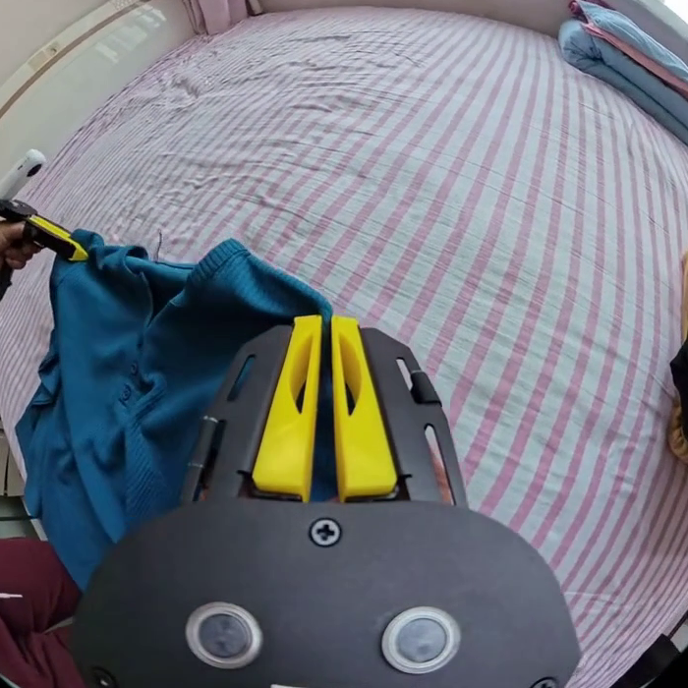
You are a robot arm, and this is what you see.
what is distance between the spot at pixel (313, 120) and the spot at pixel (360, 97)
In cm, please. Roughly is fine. 11 cm
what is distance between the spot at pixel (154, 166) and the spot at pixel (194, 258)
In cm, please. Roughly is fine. 39 cm
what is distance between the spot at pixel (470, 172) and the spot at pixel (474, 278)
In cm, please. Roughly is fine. 17 cm
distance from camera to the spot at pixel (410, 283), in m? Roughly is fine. 0.30 m
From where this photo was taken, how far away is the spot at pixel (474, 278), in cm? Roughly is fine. 29 cm
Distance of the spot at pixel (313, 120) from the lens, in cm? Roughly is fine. 40 cm
